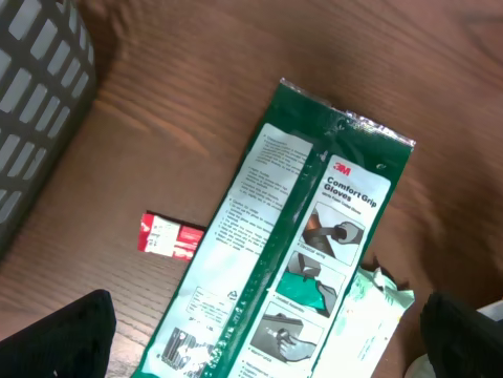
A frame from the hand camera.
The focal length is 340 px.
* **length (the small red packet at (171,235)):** 2.1 inches.
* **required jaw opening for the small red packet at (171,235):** 1.3 inches.
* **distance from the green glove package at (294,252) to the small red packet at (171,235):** 4.4 inches.
